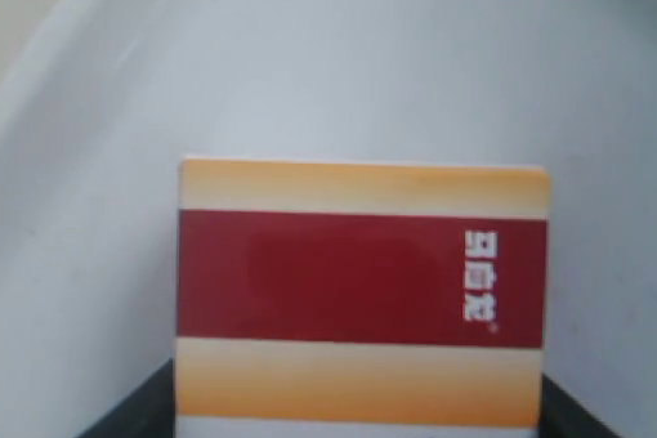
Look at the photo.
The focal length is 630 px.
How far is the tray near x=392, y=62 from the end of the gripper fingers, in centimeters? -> 6.9 cm
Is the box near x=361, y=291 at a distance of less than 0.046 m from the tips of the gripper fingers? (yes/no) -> yes
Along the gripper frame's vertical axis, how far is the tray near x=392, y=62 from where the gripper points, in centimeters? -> up 6.0 cm
